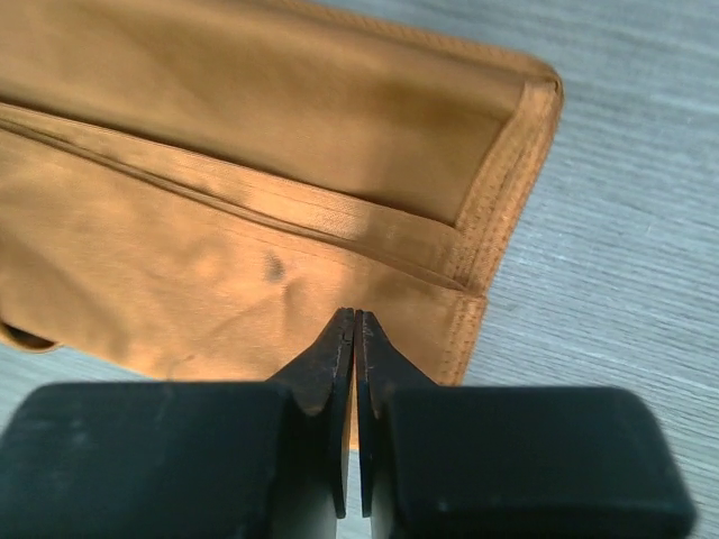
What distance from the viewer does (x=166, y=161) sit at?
0.162 metres

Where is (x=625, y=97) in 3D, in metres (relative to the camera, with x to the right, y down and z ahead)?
(0.079, -0.052, 0.131)

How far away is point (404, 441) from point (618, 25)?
0.142 m

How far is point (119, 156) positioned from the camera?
0.166m

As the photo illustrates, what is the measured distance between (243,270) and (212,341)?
1.36 inches

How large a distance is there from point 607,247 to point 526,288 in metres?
0.029

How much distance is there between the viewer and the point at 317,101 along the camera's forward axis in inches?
5.64

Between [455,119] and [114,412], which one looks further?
[455,119]

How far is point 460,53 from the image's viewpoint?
0.429 ft

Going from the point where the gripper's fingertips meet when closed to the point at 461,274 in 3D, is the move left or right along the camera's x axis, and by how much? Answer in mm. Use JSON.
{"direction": "right", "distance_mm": 38}

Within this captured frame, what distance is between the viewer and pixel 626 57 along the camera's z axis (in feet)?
0.416

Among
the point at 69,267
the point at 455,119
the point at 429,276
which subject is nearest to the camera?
the point at 455,119

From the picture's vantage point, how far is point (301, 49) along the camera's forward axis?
5.35 inches

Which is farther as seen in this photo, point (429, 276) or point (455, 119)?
point (429, 276)

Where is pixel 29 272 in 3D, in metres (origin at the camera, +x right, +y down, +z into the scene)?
(-0.141, 0.001, 0.185)

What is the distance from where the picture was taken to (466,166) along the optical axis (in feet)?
0.465

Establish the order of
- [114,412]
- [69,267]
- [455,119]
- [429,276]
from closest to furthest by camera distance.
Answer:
[114,412] → [455,119] → [429,276] → [69,267]

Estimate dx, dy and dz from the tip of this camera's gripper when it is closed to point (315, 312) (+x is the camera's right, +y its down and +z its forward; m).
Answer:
(-0.015, -0.001, 0.021)

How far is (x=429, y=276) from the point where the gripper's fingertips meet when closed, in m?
0.032

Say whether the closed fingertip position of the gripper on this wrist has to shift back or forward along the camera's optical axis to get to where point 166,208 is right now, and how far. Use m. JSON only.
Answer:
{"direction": "forward", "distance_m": 0.019}

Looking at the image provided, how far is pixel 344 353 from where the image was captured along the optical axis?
10.3 cm

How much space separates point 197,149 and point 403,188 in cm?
7.7

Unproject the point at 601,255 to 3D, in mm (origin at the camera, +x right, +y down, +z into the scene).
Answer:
(81, -5, 148)

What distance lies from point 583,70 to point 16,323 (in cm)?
24.0

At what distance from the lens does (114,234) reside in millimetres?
175

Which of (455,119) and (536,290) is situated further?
(536,290)

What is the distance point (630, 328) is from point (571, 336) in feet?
0.066
